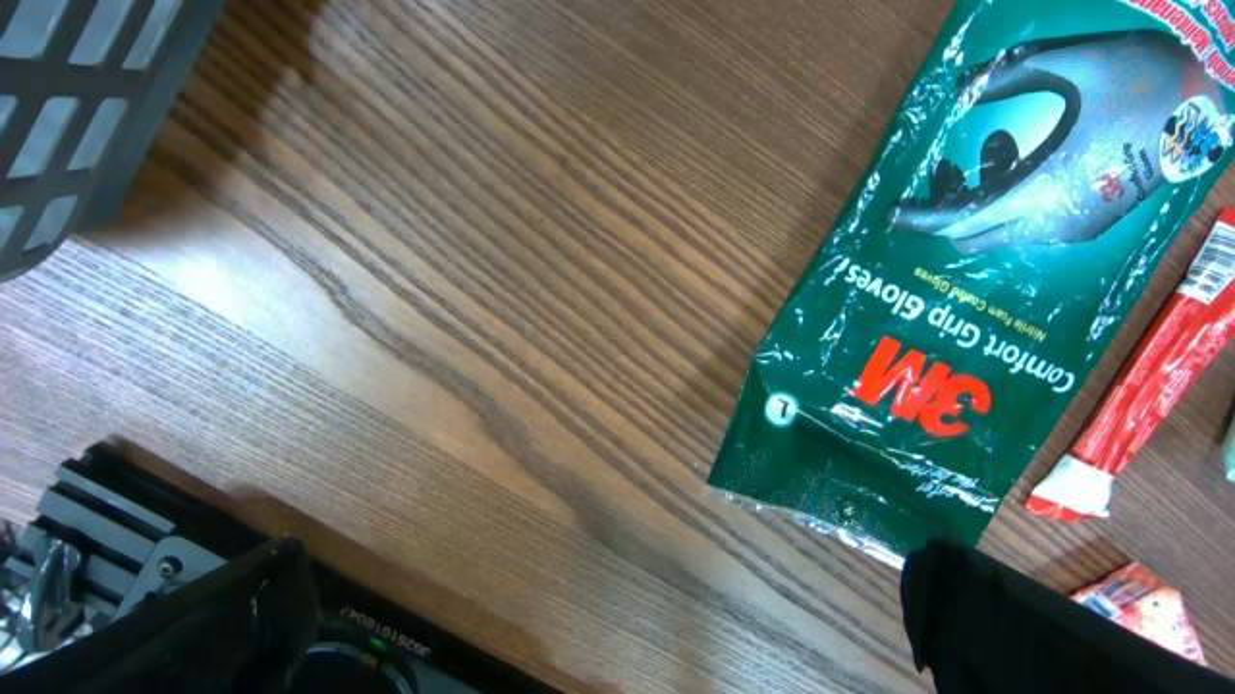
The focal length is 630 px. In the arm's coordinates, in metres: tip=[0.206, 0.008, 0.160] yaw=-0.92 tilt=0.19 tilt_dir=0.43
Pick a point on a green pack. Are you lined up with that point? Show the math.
Green pack: pixel (1052, 157)
Going straight down, the gripper lands at: (599, 317)
Gap right in the image ≈ 0.172 m
Gap up in the image ≈ 0.068 m
Image right, in the arm's axes = (cos(yaw), sin(yaw)) = (cos(-0.92), sin(-0.92)) = (0.606, -0.796)
Image up, in the arm's axes = (-sin(yaw), cos(yaw)) = (0.796, 0.606)
Move = gap right × image right + gap up × image up = 0.172 × (0.606, -0.796) + 0.068 × (0.796, 0.606) = (0.158, -0.096) m
Target = tip + move = (0.206, 0.008) + (0.158, -0.096) = (0.364, -0.088) m
Distance to move = √(0.158² + (-0.096)²) = 0.185 m
Lined up (within 0.02 m)? 0.185 ≥ 0.02, so no
